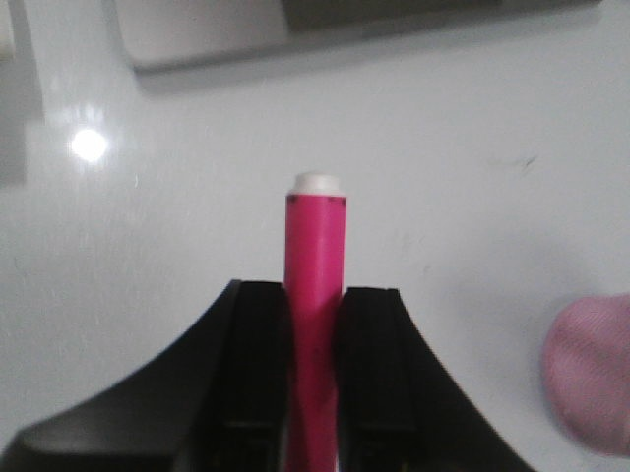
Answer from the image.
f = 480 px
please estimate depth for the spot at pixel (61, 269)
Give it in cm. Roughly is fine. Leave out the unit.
22
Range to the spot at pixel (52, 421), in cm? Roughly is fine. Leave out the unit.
7
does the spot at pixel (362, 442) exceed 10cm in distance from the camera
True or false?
false
